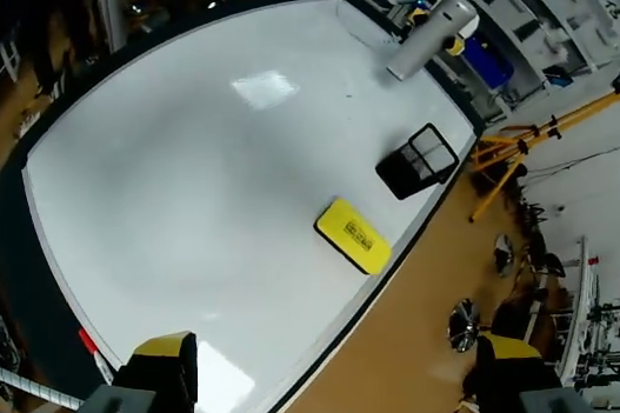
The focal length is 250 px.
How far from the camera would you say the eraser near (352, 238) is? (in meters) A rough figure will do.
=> Roughly 0.33 m.
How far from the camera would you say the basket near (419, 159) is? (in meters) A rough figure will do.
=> Roughly 0.32 m.
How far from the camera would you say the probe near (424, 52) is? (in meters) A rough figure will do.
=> Roughly 0.29 m.
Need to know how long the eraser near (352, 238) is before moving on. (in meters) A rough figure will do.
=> Around 0.11 m, longest side.
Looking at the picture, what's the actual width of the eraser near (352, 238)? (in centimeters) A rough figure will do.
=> Maybe 6 cm.
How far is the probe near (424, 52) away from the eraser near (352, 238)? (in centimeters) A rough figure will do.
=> I get 31 cm.
